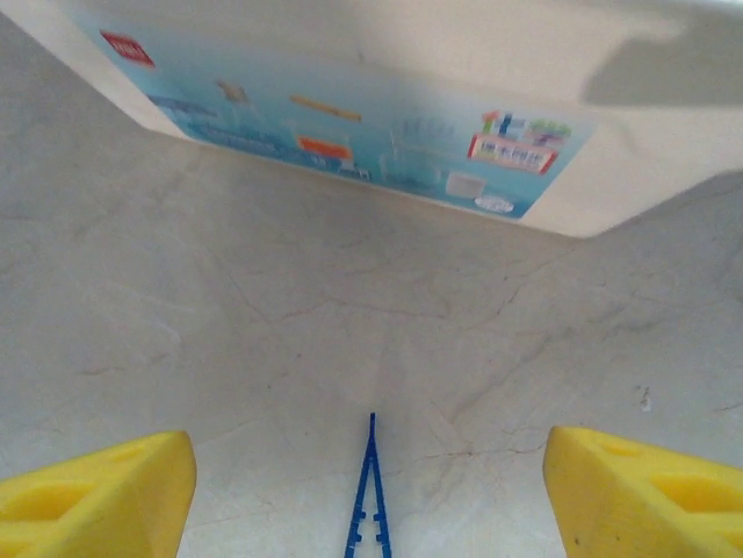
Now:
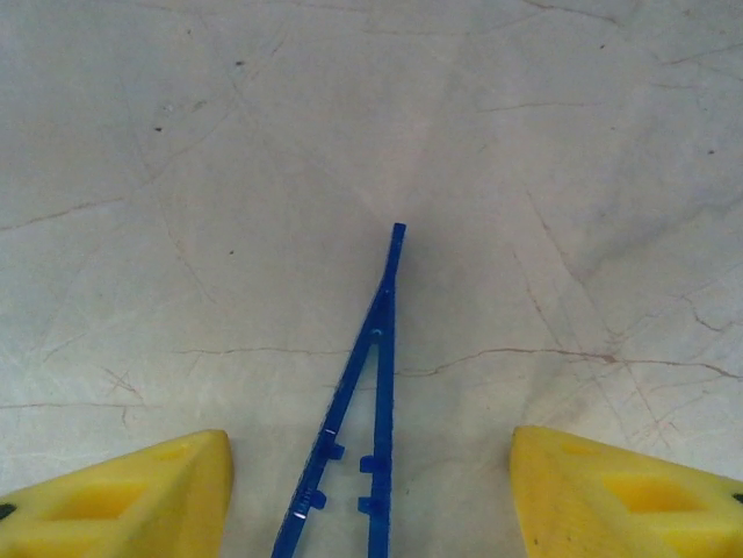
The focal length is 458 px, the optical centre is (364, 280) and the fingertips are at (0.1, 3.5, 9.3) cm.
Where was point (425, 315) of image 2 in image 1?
[389, 447]
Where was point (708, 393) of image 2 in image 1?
[514, 461]
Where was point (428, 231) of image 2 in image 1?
[385, 411]
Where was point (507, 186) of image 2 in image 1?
[414, 387]
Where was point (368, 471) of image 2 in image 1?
[377, 520]
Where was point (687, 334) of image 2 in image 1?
[499, 437]
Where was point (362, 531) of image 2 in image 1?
[379, 551]
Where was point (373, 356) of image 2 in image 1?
[371, 469]
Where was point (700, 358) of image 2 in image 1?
[507, 446]
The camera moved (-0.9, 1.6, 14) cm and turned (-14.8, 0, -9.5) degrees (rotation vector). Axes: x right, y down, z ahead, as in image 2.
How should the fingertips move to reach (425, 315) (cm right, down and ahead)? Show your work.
Same point in image 1: (389, 447)
Lens distortion: small
Corrected for the turn = (389, 447) rotated by (14.8, 0, 9.5) degrees = (371, 324)
Shift in x = 371 - 425 = -54 px
Pixels from centre = 371 - 364 = 7 px
Depth = (focal length * move right - pixels from centre * move ahead) / shift = (458 * (-0.9) - 7 * 14) / (-54) = (-412.2 - 98) / (-54) = -510.2 / (-54) = 9.4 cm
Right of the camera = (x - centre x) * depth / focal length = (425 - 364) * 9.4 / 458 = 1.3 cm
Down from the camera = (y - centre y) * depth / focal length = (315 - 280) * 9.4 / 458 = 0.7 cm
From the fingertips = (right, down, depth) - fingertips = (1.3, 0.7, 9.4) - (0.1, 3.5, 9.3) = (1.2, -2.8, 0.1) cm
Between the fingers? no
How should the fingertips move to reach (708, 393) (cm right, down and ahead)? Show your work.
Same point in image 1: (514, 461)
Lens distortion: small
Corrected for the turn = (514, 461) rotated by (14.8, 0, 9.5) degrees = (483, 355)
Shift in x = 483 - 708 = -225 px
Pixels from centre = 483 - 364 = 119 px
Depth = (focal length * move right - pixels from centre * move ahead) / shift = (458 * (-0.9) - 119 * 14) / (-225) = (-412.2 - 1666) / (-225) = -2078.2 / (-225) = 9.2 cm
Right of the camera = (x - centre x) * depth / focal length = (708 - 364) * 9.2 / 458 = 6.9 cm
Down from the camera = (y - centre y) * depth / focal length = (393 - 280) * 9.2 / 458 = 2.3 cm
From the fingertips = (right, down, depth) - fingertips = (6.9, 2.3, 9.2) - (0.1, 3.5, 9.3) = (6.8, -1.2, -0.1) cm
Between the fingers? no
